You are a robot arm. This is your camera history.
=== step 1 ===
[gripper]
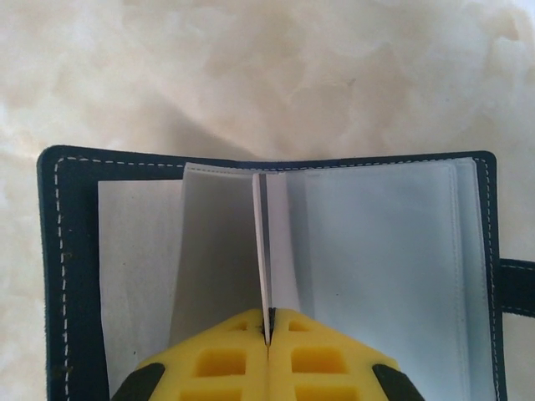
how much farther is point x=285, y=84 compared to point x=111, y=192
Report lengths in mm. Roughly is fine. 38 mm.
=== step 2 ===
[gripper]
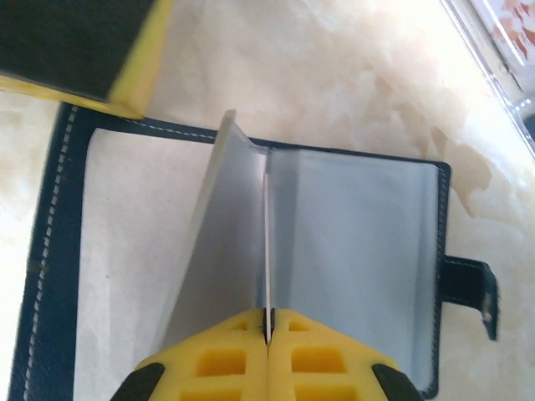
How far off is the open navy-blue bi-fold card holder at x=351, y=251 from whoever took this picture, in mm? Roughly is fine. 128 mm.
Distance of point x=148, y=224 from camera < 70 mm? No.
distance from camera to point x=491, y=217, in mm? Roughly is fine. 158 mm.
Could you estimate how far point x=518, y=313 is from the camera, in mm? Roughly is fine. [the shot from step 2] 159 mm.
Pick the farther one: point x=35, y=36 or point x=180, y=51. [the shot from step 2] Point x=180, y=51.
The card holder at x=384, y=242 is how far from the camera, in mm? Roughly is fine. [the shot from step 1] 116 mm.
